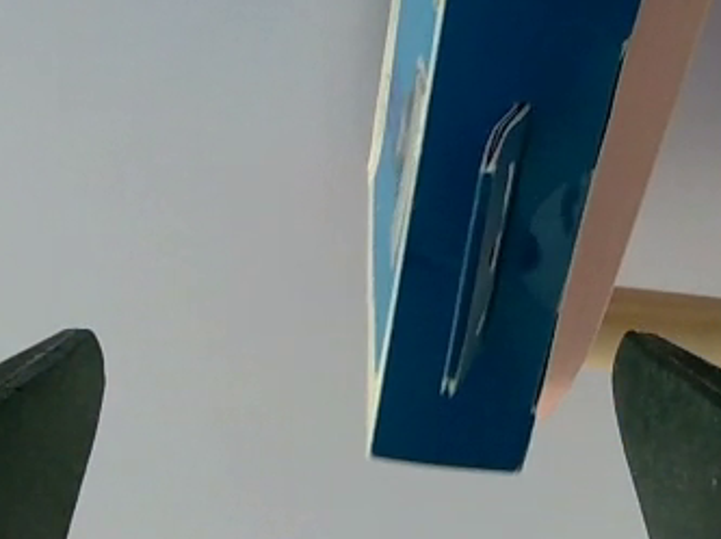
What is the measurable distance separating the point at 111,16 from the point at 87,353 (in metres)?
0.227

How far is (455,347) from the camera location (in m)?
0.169

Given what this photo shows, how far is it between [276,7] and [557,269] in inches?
8.30

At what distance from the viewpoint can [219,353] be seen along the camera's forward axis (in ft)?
1.365

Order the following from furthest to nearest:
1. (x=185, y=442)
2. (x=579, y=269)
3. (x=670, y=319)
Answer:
1. (x=185, y=442)
2. (x=670, y=319)
3. (x=579, y=269)

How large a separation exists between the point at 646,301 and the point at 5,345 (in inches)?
11.77

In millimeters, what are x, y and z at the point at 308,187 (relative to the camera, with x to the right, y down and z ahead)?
(-23, -36, 372)

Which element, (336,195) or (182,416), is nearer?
(336,195)

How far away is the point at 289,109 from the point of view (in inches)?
13.93

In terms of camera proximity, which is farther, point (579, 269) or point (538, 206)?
point (579, 269)

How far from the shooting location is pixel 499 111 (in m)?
0.149

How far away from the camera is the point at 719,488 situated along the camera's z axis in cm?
10.5

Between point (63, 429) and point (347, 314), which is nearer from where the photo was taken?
point (63, 429)

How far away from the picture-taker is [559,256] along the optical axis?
16.2cm

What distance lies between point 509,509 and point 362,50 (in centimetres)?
26.9

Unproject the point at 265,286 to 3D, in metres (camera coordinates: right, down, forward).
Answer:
(-0.044, 0.008, 0.398)

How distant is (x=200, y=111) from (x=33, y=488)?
0.833 ft

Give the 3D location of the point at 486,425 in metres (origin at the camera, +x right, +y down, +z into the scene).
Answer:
(0.026, 0.032, 0.178)

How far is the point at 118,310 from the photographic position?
40.5 centimetres

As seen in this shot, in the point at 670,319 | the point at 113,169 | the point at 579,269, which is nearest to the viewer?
the point at 579,269

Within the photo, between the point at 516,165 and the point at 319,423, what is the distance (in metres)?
0.306

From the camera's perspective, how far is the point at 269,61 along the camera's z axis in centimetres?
34.3

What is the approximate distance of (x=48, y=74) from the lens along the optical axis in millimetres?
347
